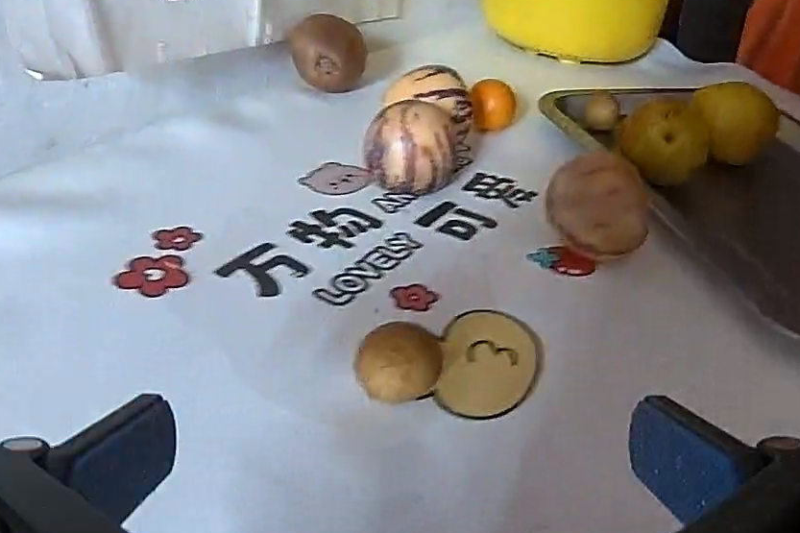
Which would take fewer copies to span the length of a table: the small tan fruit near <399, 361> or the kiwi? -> The kiwi.
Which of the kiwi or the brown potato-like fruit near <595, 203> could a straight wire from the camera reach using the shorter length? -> The brown potato-like fruit.
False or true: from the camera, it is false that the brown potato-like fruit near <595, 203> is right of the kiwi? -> False.
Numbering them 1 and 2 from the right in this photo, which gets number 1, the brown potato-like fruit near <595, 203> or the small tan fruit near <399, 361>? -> The brown potato-like fruit.
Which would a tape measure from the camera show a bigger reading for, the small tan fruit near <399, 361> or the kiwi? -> The kiwi.
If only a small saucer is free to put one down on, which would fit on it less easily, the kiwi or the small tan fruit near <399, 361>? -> The kiwi.
